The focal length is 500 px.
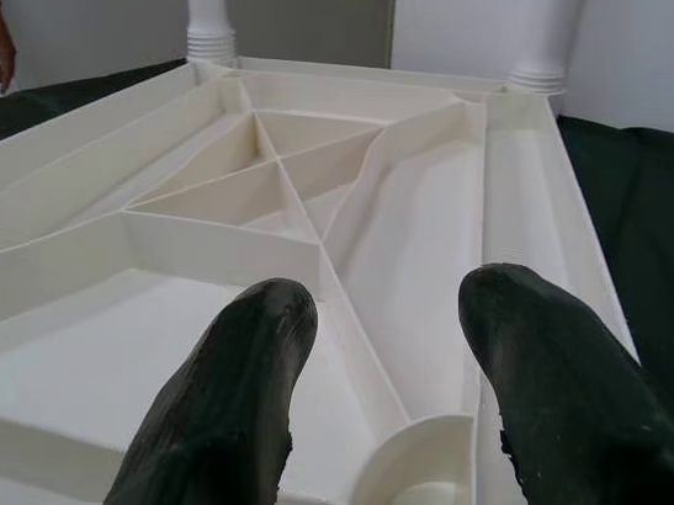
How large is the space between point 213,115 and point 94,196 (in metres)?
0.164

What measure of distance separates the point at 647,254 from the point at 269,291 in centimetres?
29.3

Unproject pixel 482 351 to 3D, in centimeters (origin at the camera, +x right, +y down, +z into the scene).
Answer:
(2.7, 1.8, 9.2)

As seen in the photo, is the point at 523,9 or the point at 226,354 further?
the point at 523,9

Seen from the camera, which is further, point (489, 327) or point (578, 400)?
point (489, 327)

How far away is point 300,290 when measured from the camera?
0.306ft

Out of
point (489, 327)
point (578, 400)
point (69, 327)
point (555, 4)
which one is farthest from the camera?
point (555, 4)

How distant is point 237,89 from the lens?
1.394ft

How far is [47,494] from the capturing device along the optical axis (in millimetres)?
138

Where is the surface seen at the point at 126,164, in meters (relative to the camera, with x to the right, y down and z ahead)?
(-0.129, -0.054, 0.306)

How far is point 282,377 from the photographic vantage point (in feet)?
0.253

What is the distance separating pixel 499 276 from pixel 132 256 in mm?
187

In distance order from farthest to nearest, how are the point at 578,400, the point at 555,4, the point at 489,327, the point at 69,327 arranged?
the point at 555,4
the point at 69,327
the point at 489,327
the point at 578,400

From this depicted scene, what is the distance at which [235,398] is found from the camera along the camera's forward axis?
0.065 meters

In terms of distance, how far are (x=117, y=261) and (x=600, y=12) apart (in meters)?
0.428

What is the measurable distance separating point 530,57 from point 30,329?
43.5cm

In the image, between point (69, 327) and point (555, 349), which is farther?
point (69, 327)

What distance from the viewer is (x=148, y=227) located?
0.221 metres

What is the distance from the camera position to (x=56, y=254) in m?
0.213

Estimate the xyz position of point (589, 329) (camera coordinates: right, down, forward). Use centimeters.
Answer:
(3.5, 1.1, 6.9)

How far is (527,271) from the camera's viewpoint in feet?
0.299

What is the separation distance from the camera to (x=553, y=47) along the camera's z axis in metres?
0.434
